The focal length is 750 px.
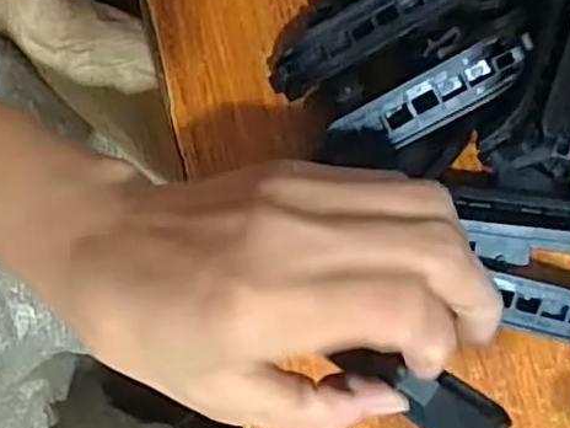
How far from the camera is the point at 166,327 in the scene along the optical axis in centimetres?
19.6

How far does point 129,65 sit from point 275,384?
199 mm

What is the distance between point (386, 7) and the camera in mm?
264

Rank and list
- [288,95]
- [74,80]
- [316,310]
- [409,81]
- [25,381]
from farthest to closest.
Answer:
[25,381]
[74,80]
[288,95]
[409,81]
[316,310]

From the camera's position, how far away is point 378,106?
0.25m

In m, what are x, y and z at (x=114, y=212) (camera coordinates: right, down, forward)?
(-0.051, -0.001, 0.220)

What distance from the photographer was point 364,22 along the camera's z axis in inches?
10.44

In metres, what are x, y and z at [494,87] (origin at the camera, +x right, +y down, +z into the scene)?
(0.068, -0.041, 0.243)

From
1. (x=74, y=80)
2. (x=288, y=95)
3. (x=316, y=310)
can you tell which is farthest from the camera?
(x=74, y=80)

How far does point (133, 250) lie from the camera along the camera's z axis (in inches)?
7.98

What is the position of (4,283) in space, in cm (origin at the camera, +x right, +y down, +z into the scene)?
(-13.8, 3.4, 36.2)

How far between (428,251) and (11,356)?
31.4 centimetres

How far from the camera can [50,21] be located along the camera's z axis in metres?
0.35

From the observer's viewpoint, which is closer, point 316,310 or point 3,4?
point 316,310

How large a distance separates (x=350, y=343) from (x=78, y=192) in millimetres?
99

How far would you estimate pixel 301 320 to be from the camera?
177 millimetres

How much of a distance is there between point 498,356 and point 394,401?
0.07m

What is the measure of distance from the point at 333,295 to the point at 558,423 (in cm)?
13.0

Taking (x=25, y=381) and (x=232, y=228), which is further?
(x=25, y=381)

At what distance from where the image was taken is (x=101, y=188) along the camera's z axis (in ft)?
0.75

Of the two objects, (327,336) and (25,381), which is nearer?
(327,336)

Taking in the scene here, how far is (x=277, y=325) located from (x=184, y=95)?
0.13 metres

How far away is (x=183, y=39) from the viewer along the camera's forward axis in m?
0.29
